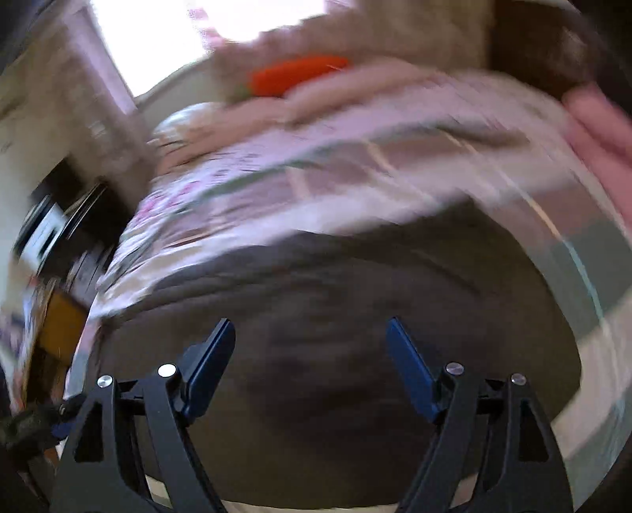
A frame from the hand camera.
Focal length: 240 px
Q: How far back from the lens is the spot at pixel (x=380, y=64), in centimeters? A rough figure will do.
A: 104 centimeters
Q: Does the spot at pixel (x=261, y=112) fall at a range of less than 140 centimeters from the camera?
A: yes
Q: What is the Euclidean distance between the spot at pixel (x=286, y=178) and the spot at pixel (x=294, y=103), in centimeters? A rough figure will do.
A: 60 centimeters
